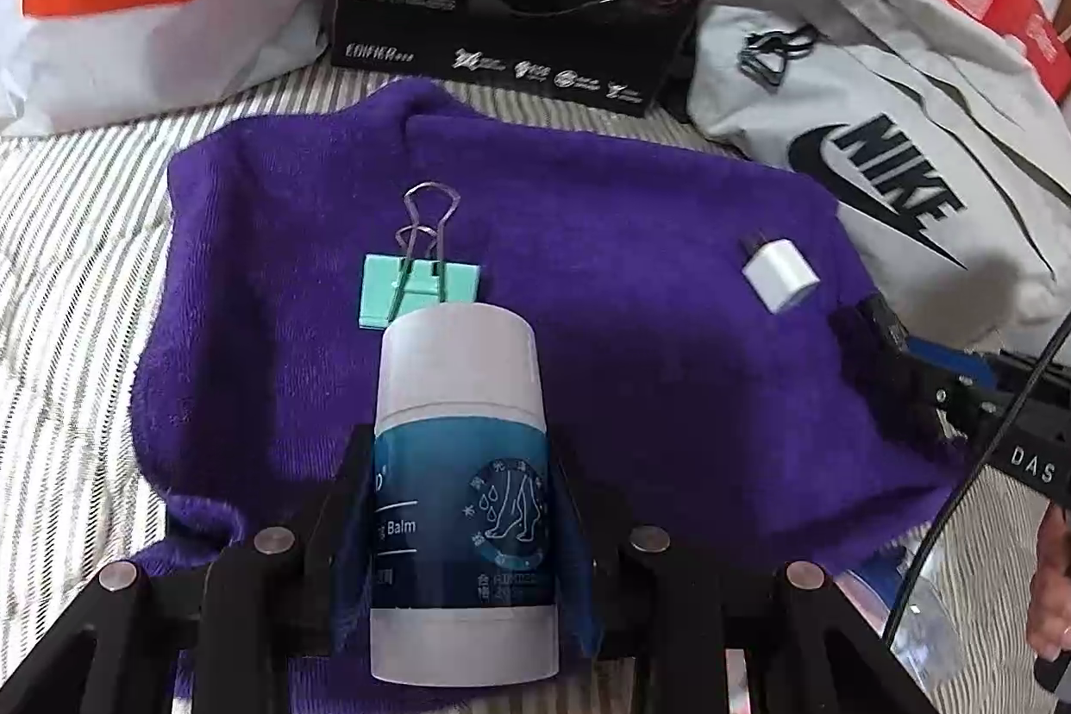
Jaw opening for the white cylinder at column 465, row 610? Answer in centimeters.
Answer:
That'd be about 3.1 centimeters.
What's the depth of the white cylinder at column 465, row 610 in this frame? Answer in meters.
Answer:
Maybe 0.075 meters.
